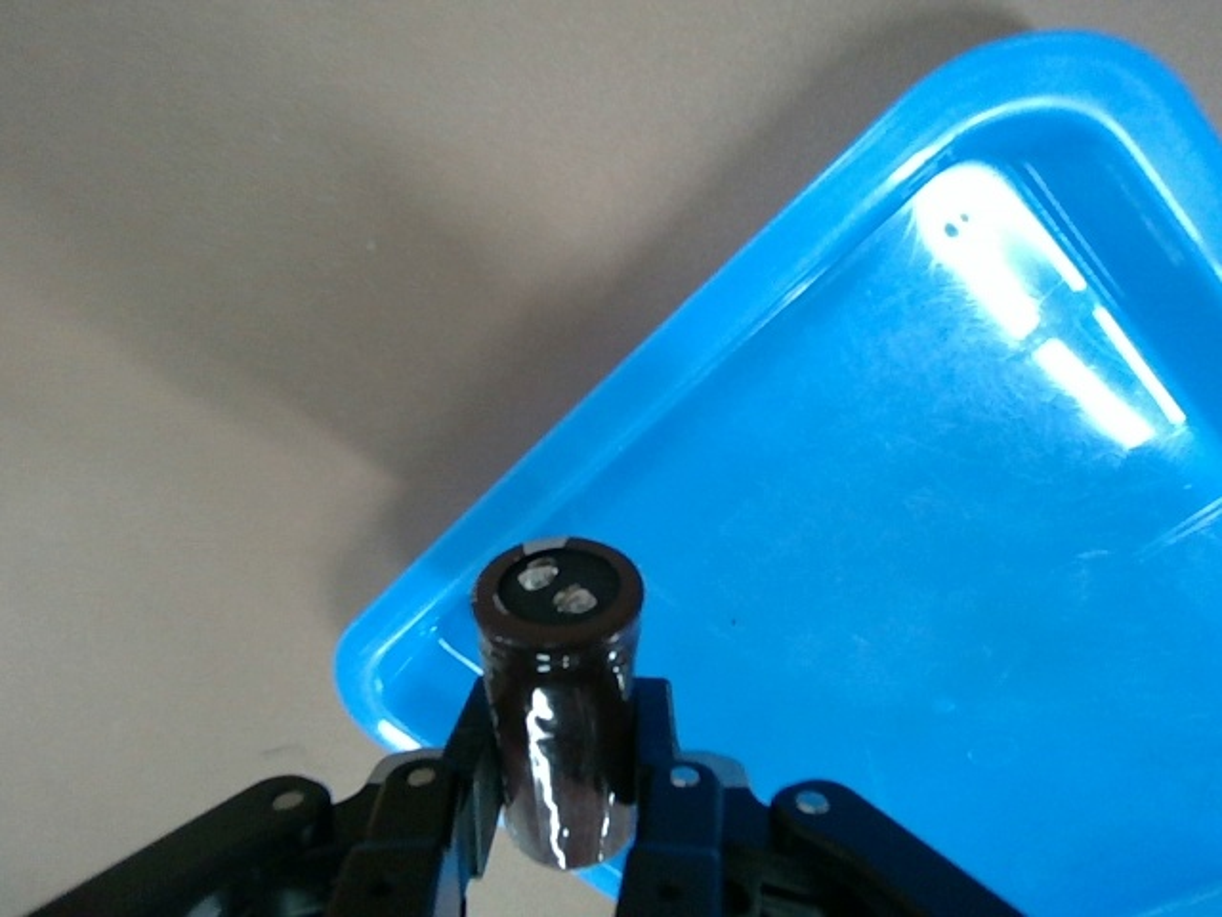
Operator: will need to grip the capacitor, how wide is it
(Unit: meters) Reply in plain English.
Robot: 0.025 m wide.
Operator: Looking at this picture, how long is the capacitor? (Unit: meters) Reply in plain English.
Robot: I make the capacitor about 0.063 m.
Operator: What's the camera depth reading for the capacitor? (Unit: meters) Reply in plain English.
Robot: 0.123 m, roughly.
